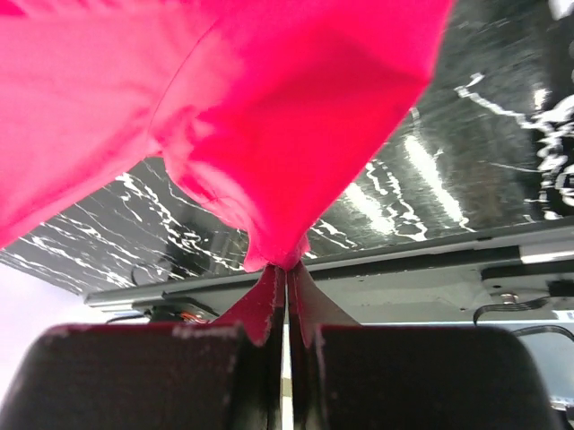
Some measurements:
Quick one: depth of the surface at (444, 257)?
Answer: Looks like 0.296 meters.
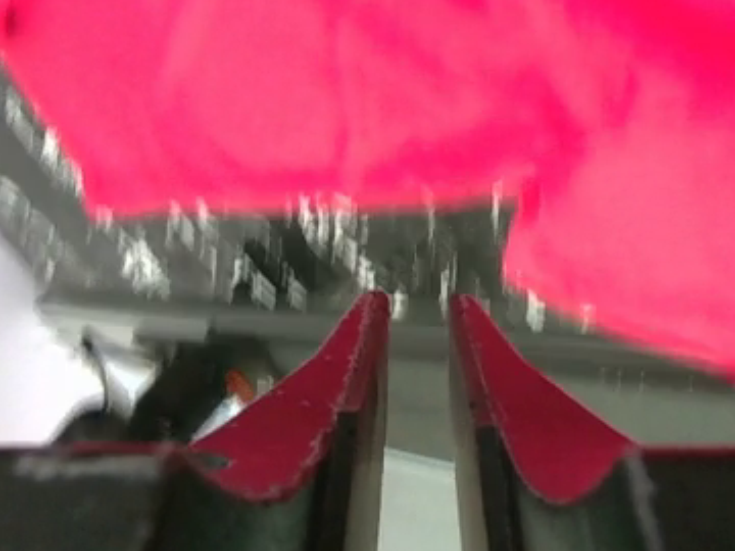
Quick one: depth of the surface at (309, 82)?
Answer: Looks like 0.397 meters.
